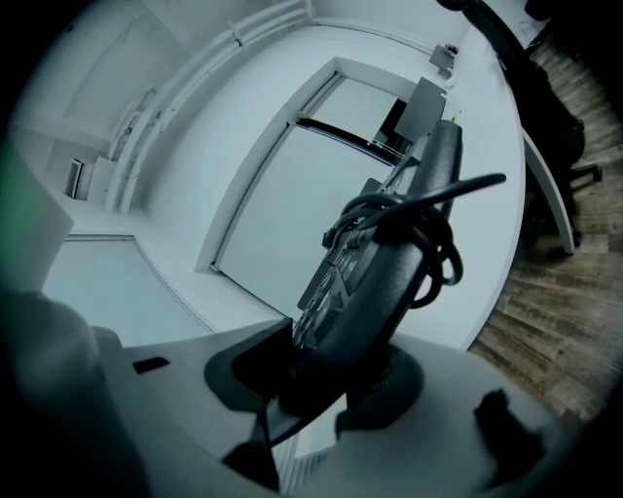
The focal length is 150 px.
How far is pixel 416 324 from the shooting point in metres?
0.830

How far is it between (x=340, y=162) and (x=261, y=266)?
2.673 feet

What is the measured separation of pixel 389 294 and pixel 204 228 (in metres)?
1.019

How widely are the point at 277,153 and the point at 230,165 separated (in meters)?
0.317

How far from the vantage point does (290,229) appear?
2.834 ft

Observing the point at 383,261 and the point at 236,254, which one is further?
the point at 236,254

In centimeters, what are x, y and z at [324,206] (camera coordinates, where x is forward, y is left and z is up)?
(84.0, -6.3, 24.6)

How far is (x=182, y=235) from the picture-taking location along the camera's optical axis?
80.6cm

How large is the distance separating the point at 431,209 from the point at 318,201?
2.700ft

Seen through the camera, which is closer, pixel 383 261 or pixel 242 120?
pixel 383 261

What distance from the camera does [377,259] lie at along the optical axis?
0.240 ft

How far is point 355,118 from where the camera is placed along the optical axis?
84.1cm

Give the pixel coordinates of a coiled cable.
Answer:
(428, 224)

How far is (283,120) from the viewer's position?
794mm

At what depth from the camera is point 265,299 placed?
35.27 inches

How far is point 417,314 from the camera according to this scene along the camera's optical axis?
85.4 centimetres

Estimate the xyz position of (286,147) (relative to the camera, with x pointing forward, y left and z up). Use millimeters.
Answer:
(849, 180, 669)

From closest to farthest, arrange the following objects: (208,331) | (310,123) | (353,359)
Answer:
(353,359) < (208,331) < (310,123)
